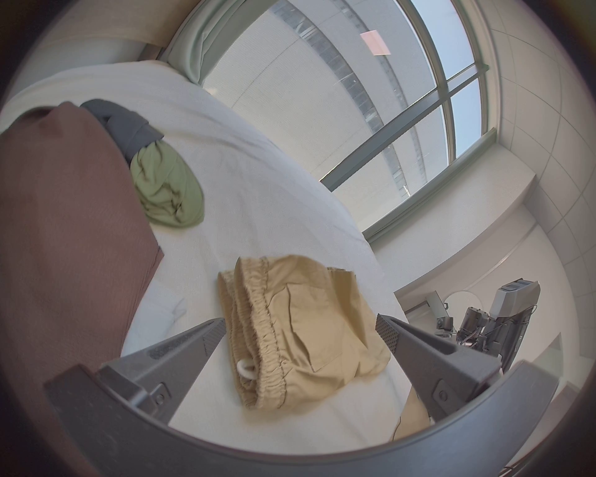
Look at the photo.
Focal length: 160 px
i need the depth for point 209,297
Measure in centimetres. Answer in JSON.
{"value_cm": 16.2}

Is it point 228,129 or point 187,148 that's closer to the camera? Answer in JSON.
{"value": "point 187,148"}

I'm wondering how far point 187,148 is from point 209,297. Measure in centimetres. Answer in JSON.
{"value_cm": 29.3}

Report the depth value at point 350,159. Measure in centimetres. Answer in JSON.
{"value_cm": 136.7}

